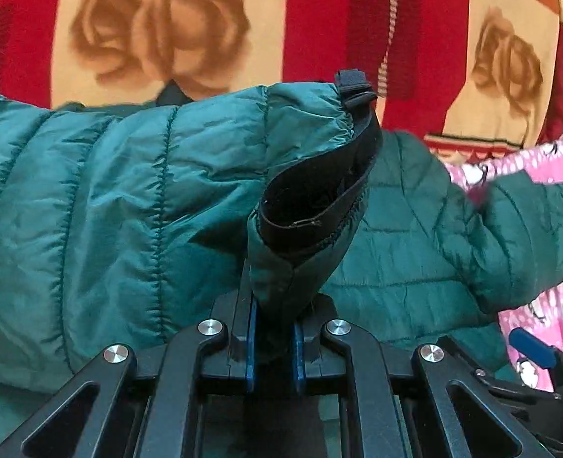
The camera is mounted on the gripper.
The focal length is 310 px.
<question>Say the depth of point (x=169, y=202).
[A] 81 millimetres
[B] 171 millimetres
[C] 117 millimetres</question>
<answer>[C] 117 millimetres</answer>
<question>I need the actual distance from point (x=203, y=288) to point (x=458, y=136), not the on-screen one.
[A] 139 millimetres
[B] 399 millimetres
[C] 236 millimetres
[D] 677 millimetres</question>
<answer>[B] 399 millimetres</answer>
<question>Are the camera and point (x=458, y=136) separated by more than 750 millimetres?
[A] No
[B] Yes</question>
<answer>[A] No</answer>
